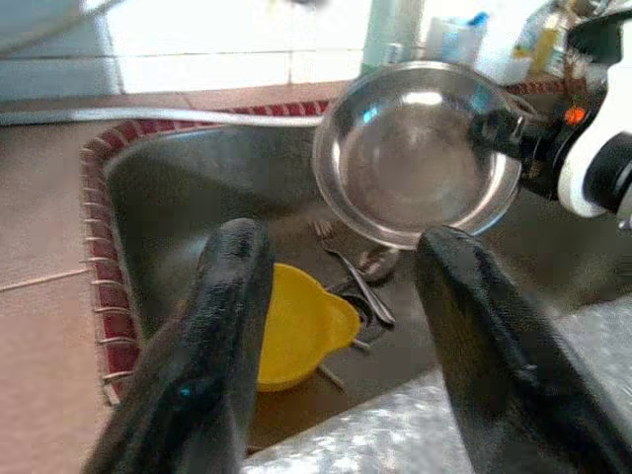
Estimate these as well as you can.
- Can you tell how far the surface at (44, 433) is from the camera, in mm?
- 145 millimeters
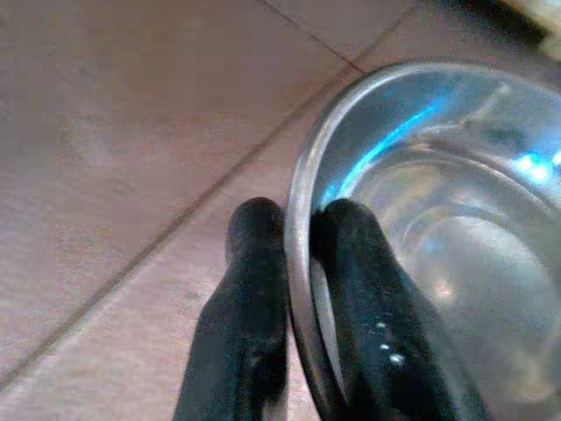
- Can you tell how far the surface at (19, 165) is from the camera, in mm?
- 108 millimeters
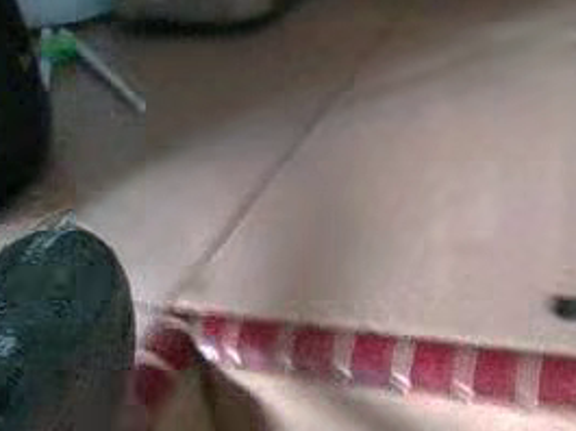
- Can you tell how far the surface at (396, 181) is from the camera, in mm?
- 375 millimeters
